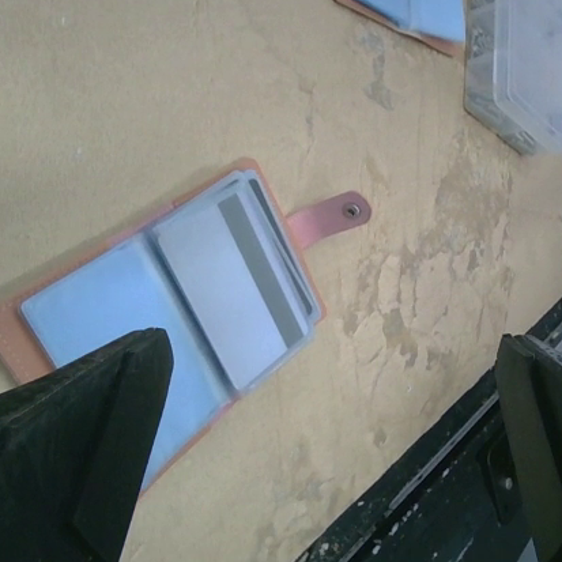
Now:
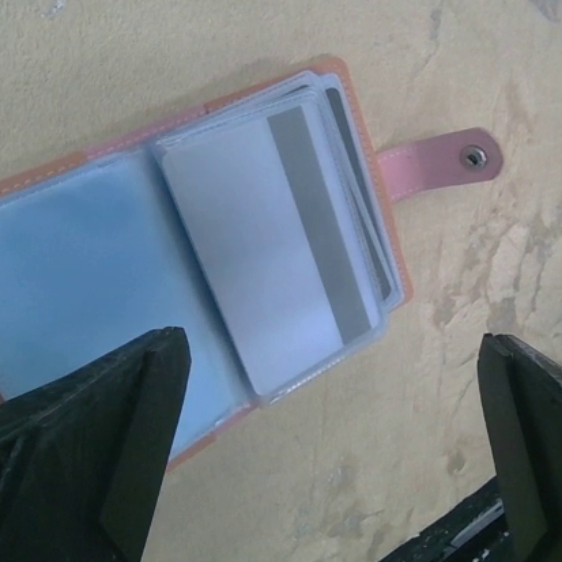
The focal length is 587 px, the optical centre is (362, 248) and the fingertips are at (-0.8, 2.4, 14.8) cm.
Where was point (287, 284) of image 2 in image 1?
[245, 311]
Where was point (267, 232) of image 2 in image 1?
[228, 279]
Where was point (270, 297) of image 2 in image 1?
[235, 320]
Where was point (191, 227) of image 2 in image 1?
[181, 281]
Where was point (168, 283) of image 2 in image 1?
[170, 318]
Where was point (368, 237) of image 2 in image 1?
[292, 275]
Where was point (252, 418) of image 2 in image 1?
[232, 412]
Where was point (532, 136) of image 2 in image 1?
[390, 191]
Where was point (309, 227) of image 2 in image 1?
[254, 273]
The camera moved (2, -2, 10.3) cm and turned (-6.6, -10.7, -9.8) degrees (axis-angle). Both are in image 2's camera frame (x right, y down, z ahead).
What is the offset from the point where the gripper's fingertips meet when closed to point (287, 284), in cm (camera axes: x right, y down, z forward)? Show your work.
Same point in image 1: (245, 311)
Lens distortion: small
Corrected for the turn = (245, 311) rotated by (6.6, 10.7, 9.8) degrees = (353, 232)
Shift in x = 353 - 287 = 66 px
Pixels from centre = 353 - 362 = -9 px
Depth = (focal length * move right - pixels from centre * move ahead) / shift = (587 * 2 - (-9) * 10.3) / 66 = (1174 - (-92.7)) / 66 = 1266.7 / 66 = 19.2 cm
Right of the camera = (x - centre x) * depth / focal length = (287 - 362) * 19.2 / 587 = -2.5 cm
Down from the camera = (y - centre y) * depth / focal length = (284 - 248) * 19.2 / 587 = 1.2 cm
From the fingertips = (right, down, depth) - fingertips = (-2.5, 1.2, 19.2) - (-0.8, 2.4, 14.8) = (-1.7, -1.2, 4.4) cm
Between the fingers? no
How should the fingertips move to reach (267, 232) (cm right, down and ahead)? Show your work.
Same point in image 1: (228, 279)
Lens distortion: small
Corrected for the turn = (228, 279) rotated by (6.6, 10.7, 9.8) degrees = (342, 198)
Shift in x = 342 - 267 = 75 px
Pixels from centre = 342 - 362 = -20 px
Depth = (focal length * move right - pixels from centre * move ahead) / shift = (587 * 2 - (-20) * 10.3) / 75 = (1174 - (-206)) / 75 = 1380 / 75 = 18.4 cm
Right of the camera = (x - centre x) * depth / focal length = (267 - 362) * 18.4 / 587 = -3.0 cm
Down from the camera = (y - centre y) * depth / focal length = (232 - 248) * 18.4 / 587 = -0.5 cm
From the fingertips = (right, down, depth) - fingertips = (-3.0, -0.5, 18.4) - (-0.8, 2.4, 14.8) = (-2.2, -2.9, 3.6) cm
Between the fingers? no
